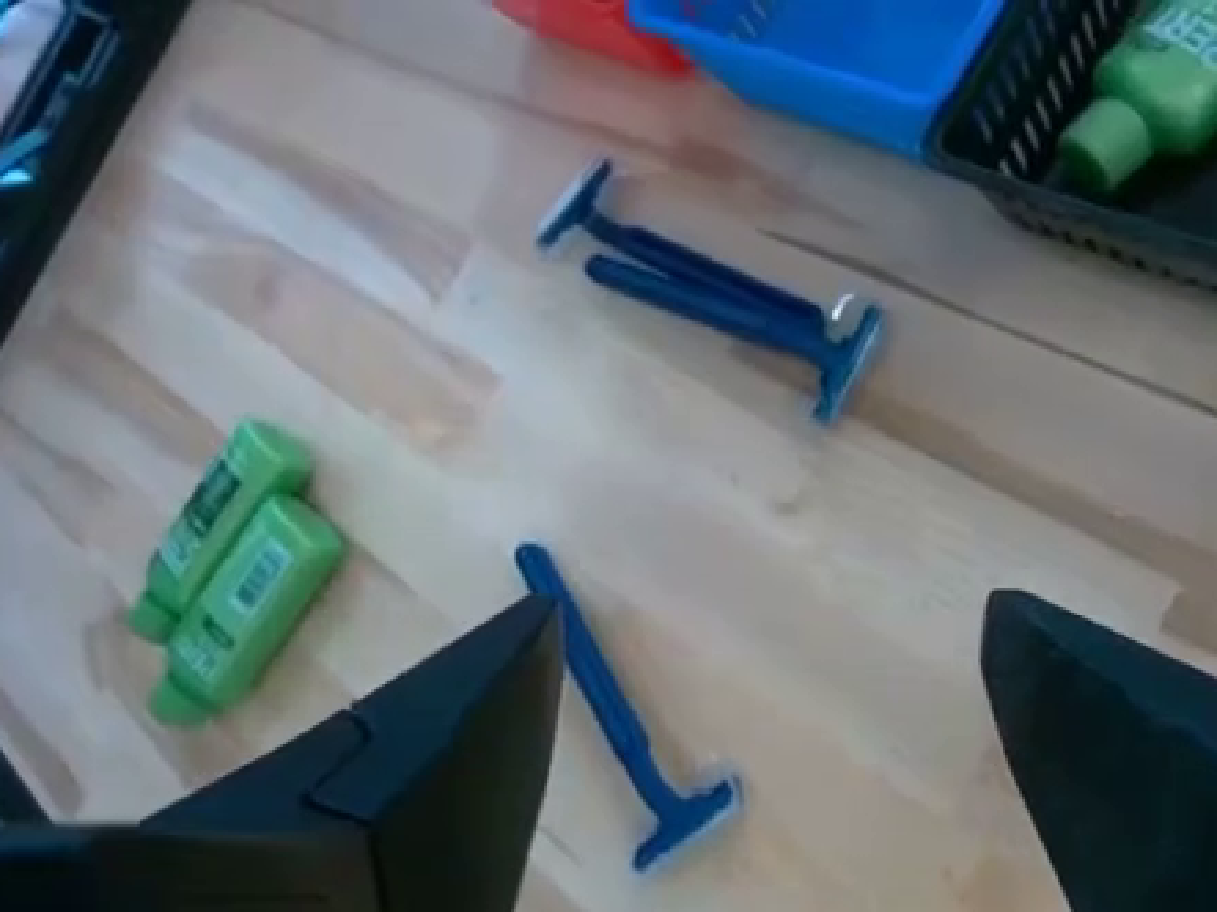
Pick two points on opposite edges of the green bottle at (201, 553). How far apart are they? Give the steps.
Actual size ≈ 9.9 cm
Edge pixels: (145, 635), (284, 434)
Size in pixels = √((284 − 145)² + (635 − 434)²) = 244 px
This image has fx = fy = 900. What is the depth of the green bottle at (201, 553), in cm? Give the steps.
Depth = focal length × actual size / size in pixels = 900 × 9.9 / 244 = 36.5 cm
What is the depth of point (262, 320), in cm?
40.9
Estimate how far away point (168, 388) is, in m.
0.426
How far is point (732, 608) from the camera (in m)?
0.286
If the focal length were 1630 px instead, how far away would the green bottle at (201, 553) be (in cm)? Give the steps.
Depth = focal length × actual size / size in pixels = 1630 × 9.9 / 244 = 66.1 cm
